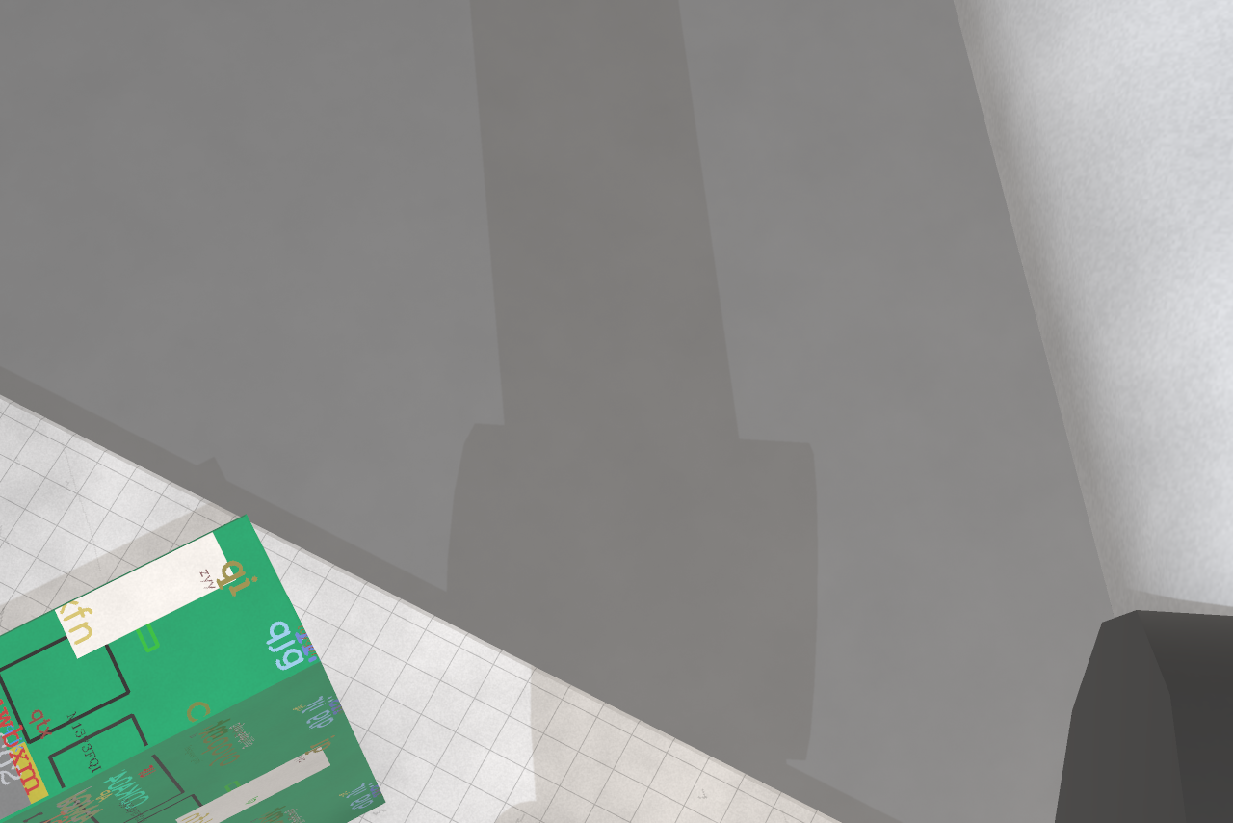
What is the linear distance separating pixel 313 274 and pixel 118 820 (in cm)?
94.3

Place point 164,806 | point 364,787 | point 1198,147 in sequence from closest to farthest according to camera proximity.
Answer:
point 1198,147
point 164,806
point 364,787

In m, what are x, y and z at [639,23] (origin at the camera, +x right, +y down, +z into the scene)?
(0.016, -0.279, 1.752)

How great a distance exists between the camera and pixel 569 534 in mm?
1609

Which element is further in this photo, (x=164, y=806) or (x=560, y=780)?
(x=560, y=780)

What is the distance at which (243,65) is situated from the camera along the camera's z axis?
1744 mm

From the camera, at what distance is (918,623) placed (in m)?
1.582

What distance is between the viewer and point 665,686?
5.148 ft

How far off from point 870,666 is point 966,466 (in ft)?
0.504

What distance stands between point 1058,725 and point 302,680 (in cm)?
90.8

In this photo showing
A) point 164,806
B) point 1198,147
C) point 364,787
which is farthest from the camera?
point 364,787

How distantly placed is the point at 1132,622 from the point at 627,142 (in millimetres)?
1467

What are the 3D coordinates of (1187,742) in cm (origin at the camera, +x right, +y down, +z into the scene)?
(5.6, 3.2, 23.7)

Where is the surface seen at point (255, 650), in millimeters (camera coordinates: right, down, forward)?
(-108, 72, 731)

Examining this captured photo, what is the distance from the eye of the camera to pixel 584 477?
1623 millimetres

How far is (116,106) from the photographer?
1.733 m

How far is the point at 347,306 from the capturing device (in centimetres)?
167.2

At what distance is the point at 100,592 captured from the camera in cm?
73.9

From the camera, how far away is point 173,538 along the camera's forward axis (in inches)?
37.37

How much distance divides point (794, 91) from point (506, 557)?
40.0 centimetres

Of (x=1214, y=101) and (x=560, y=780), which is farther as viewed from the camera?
(x=560, y=780)

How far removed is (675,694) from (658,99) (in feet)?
1.425
